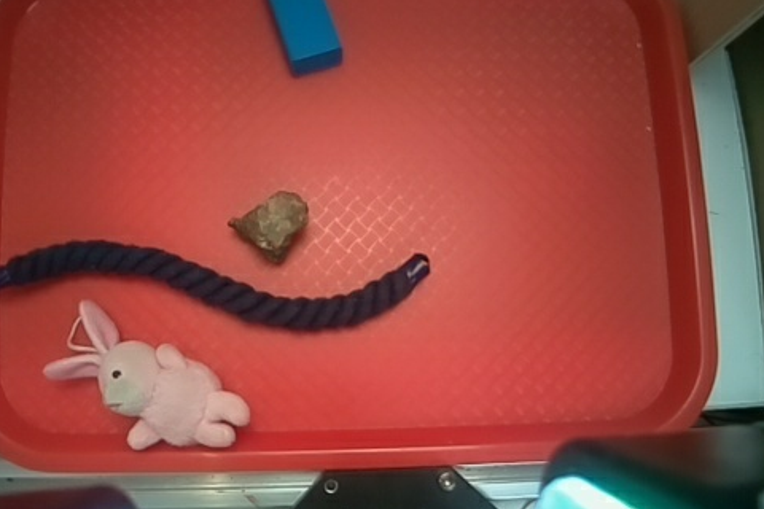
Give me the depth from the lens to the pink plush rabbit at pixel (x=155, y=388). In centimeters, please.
26.5 centimeters
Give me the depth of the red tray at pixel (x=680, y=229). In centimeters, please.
29.0 centimeters
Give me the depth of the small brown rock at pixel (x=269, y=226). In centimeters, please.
27.2 centimeters
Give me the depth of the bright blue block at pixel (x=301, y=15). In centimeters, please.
29.4 centimeters
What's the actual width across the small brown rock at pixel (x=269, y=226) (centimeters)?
3.6 centimeters
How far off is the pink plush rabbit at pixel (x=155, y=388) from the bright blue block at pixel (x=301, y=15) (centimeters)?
22.5 centimeters
